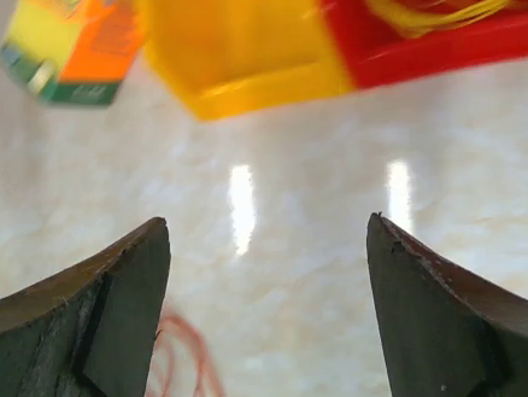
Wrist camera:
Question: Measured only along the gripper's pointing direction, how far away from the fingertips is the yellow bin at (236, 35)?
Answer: 8.8 inches.

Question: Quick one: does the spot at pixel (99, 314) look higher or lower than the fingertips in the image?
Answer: Lower.

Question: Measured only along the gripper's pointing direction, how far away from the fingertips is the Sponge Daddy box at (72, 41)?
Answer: 8.4 inches.

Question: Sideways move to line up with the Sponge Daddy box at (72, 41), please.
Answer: Left by 5.9 inches.

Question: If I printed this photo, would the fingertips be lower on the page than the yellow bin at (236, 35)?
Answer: Yes.

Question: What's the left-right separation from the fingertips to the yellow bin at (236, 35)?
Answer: Left by 1.1 inches.

